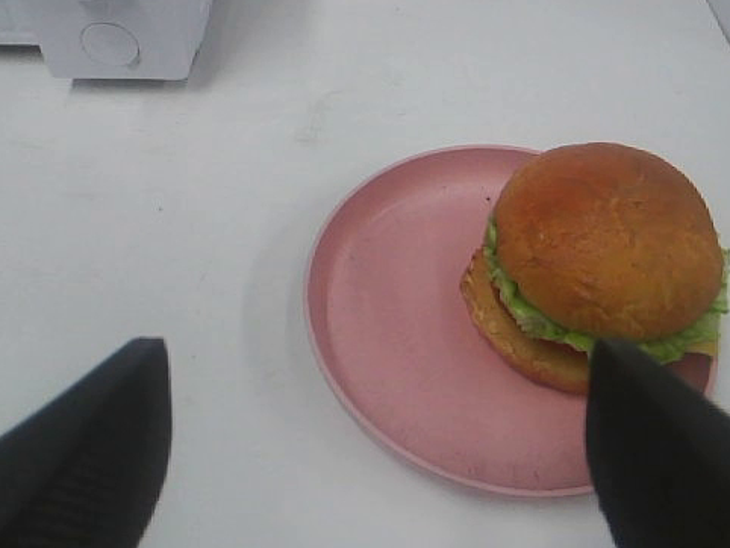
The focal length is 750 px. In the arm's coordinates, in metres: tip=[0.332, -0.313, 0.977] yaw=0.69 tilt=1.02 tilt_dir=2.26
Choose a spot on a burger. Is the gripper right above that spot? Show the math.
Burger: pixel (597, 259)
Going straight down, the gripper lands: below the picture
Error right in the picture ≈ 0.094 m
Error up in the picture ≈ 0.121 m
Picture right, in the arm's axes = (cos(yaw), sin(yaw)) = (cos(0.69), sin(0.69)) = (0.771, 0.637)
Picture up, in the arm's axes = (-sin(yaw), cos(yaw)) = (-0.637, 0.771)
Move = error right × picture right + error up × picture up = 0.094 × (0.771, 0.637) + 0.121 × (-0.637, 0.771) = (-0.005, 0.153) m
New position = tip + move = (0.332, -0.313) + (-0.005, 0.153) = (0.327, -0.160) m
Length of the move = √((-0.005)² + 0.153²) = 0.153 m
Lined up (within 0.02 m)? 0.153 ≥ 0.02, so no
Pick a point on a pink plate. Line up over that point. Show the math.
Pink plate: pixel (382, 344)
Going straight down, the gripper lands: below the picture
Error right in the picture ≈ 0.008 m
Error up in the picture ≈ 0.127 m
Picture right, in the arm's axes = (cos(yaw), sin(yaw)) = (cos(0.69), sin(0.69)) = (0.771, 0.637)
Picture up, in the arm's axes = (-sin(yaw), cos(yaw)) = (-0.637, 0.771)
Move = error right × picture right + error up × picture up = 0.008 × (0.771, 0.637) + 0.127 × (-0.637, 0.771) = (-0.075, 0.103) m
New position = tip + move = (0.332, -0.313) + (-0.075, 0.103) = (0.257, -0.210) m
Length of the move = √((-0.075)² + 0.103²) = 0.127 m
Lined up to begin with (within 0.02 m)? 0.127 ≥ 0.02, so no
